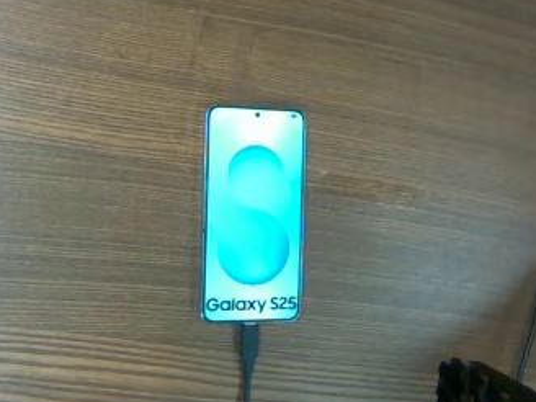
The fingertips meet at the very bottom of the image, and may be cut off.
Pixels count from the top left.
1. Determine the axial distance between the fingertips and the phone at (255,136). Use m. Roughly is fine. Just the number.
0.27
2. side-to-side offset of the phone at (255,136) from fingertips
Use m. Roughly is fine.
0.03 to the right
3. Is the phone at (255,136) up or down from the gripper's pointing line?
down
